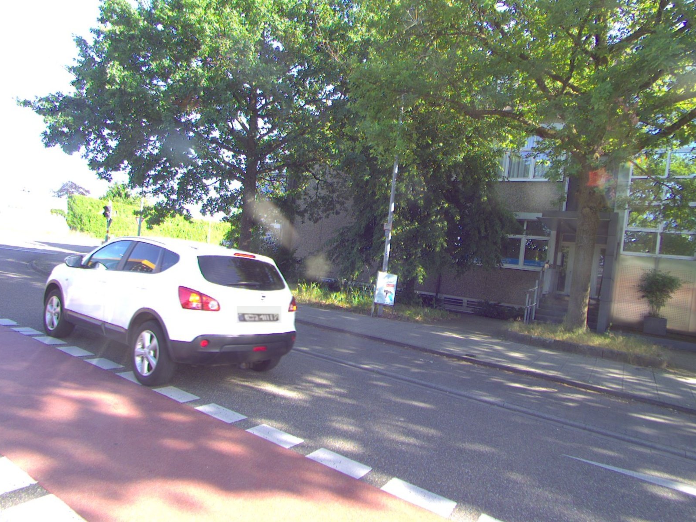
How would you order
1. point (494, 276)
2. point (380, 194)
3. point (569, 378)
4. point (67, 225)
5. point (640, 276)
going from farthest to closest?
point (67, 225), point (494, 276), point (640, 276), point (380, 194), point (569, 378)

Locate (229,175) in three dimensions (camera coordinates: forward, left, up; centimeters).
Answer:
(1720, 465, 320)

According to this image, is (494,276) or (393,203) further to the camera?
(494,276)

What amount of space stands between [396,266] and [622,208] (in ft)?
25.1

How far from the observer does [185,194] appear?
19.4 meters

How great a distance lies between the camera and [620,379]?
7.46m

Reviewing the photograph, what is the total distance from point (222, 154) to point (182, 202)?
21.7ft

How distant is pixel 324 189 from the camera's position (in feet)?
70.8

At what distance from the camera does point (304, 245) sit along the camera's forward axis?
25.3 meters

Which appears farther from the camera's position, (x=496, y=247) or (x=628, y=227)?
(x=628, y=227)

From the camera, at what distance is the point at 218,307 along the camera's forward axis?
441 centimetres

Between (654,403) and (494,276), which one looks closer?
(654,403)

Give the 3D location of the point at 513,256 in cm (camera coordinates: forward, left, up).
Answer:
(2191, -858, 22)

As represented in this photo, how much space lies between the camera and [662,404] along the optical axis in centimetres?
627

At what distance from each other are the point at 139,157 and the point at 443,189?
1219cm

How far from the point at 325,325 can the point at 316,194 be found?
1604 cm

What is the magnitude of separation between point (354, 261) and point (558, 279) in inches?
376

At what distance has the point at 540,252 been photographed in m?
22.8

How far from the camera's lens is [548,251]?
1803 centimetres

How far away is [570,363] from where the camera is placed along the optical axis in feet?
27.8

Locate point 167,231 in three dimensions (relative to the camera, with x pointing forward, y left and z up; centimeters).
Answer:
(7401, 3028, 474)

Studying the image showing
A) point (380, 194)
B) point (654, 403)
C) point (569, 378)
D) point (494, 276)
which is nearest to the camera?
point (654, 403)

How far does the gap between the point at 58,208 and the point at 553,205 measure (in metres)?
65.7
